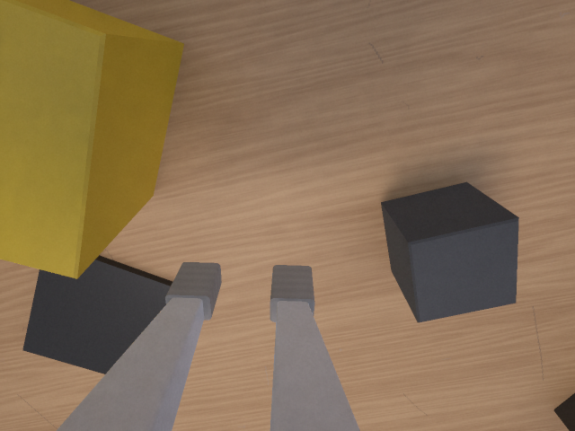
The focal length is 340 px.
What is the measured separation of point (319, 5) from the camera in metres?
0.107

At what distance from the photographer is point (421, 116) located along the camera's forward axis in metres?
0.122

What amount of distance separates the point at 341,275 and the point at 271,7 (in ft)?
0.344

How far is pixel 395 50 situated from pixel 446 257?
2.73 inches

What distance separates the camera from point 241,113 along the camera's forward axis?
121 mm

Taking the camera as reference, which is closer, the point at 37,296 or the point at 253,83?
the point at 253,83

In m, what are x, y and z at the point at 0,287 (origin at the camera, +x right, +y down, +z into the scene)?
(-0.126, 0.032, 0.150)

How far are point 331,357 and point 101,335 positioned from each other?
11.0 cm

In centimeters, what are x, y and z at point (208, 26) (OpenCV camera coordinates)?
(-2.5, -6.0, 10.9)

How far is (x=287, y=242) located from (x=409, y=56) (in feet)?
0.268

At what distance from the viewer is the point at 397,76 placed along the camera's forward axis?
0.382ft

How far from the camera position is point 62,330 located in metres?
0.157

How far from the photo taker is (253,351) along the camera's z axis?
169mm

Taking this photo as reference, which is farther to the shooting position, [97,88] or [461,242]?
[461,242]

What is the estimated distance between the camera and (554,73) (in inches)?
4.59

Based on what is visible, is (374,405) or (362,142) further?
(374,405)

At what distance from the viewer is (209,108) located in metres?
0.120

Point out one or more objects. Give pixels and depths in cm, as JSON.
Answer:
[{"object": "block", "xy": [452, 250], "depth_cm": 10.7}, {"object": "tile", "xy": [92, 313], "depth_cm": 15.3}]
